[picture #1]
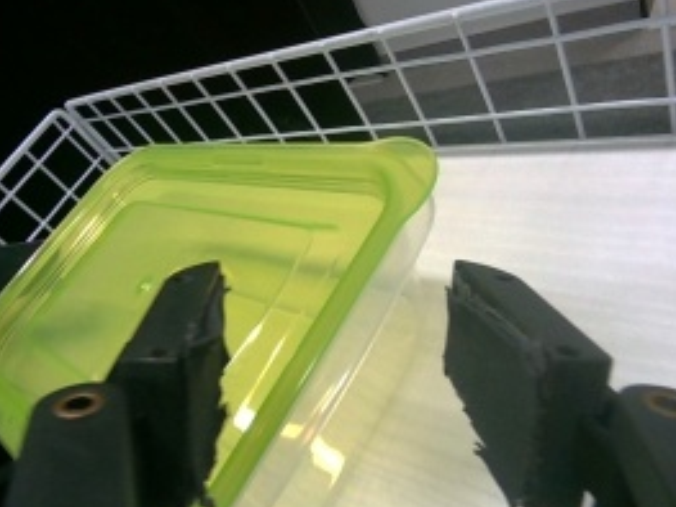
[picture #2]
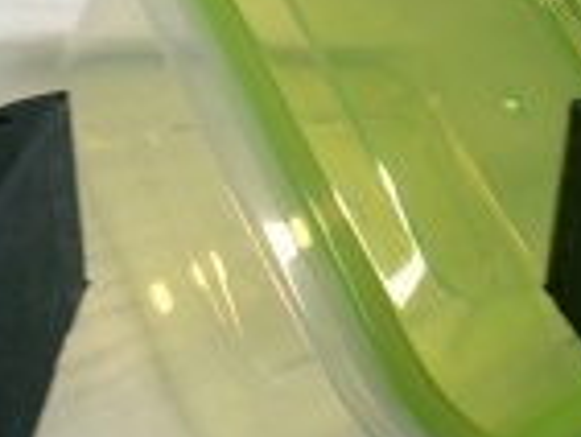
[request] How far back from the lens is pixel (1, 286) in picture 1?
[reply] 0.228m
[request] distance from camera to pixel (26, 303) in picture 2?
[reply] 0.094m
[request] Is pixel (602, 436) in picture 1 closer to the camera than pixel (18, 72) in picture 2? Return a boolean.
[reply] True
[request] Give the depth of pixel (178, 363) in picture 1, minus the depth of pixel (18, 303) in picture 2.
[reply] -0.022m
